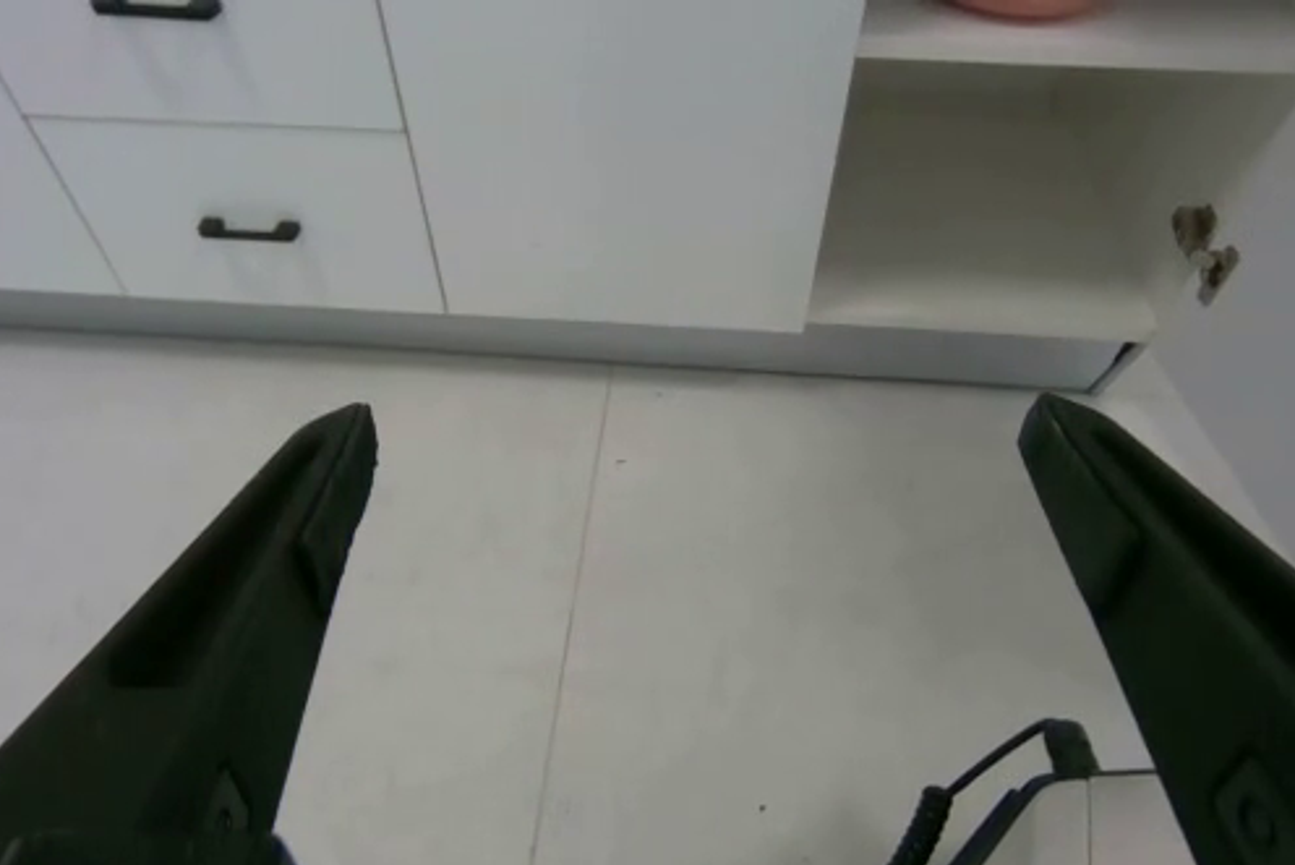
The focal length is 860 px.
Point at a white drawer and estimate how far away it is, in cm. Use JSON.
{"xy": [157, 179], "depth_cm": 78.8}
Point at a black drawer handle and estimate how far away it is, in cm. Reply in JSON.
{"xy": [215, 231], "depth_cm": 80.9}
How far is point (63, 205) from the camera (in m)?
0.82
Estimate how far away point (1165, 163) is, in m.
0.83
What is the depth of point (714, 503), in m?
0.85
